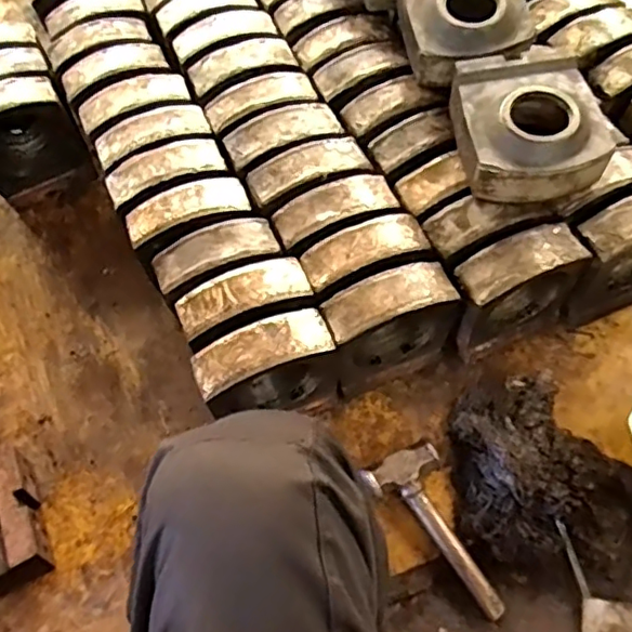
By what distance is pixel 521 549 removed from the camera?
2.470ft

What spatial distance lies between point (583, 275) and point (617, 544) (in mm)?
342

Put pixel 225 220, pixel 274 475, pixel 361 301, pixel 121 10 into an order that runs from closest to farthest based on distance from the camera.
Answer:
pixel 274 475 → pixel 361 301 → pixel 225 220 → pixel 121 10

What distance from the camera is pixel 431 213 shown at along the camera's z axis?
0.80 metres

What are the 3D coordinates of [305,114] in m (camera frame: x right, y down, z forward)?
(-0.015, -0.287, 0.877)

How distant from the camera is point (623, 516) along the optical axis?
78.0cm

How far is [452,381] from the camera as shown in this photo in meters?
0.89

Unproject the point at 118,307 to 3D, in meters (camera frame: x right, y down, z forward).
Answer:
(-0.316, -0.013, 0.989)

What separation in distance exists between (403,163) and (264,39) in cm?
32.4

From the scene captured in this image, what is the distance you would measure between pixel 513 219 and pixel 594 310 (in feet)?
0.76

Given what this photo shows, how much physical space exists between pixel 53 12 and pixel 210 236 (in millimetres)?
579

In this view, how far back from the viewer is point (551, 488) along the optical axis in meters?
0.77

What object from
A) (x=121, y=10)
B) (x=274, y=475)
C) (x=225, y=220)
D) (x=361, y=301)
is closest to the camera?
(x=274, y=475)

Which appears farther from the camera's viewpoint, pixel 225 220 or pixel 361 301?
pixel 225 220

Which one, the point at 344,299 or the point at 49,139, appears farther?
the point at 49,139

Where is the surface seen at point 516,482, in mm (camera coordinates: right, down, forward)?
(249, 206, 765)

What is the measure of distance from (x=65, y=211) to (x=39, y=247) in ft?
0.26

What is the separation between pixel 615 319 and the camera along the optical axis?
921 millimetres

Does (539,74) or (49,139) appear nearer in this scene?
(539,74)

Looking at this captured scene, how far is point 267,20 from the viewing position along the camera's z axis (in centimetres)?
99.7

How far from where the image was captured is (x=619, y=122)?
0.91 m

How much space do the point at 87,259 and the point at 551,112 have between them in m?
0.74

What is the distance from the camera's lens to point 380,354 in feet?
2.74
